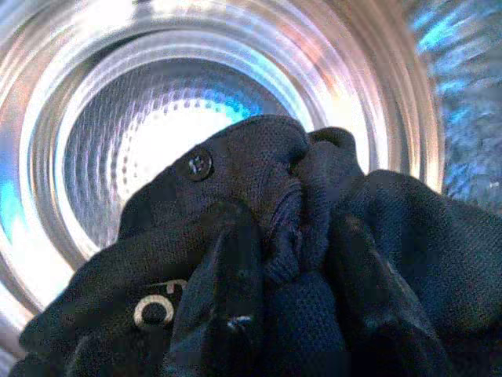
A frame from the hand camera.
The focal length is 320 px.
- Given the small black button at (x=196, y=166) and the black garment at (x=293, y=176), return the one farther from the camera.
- The small black button
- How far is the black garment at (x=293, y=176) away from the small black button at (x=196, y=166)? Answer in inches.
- 1.5 in
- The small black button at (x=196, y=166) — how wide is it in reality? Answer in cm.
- 1.2 cm
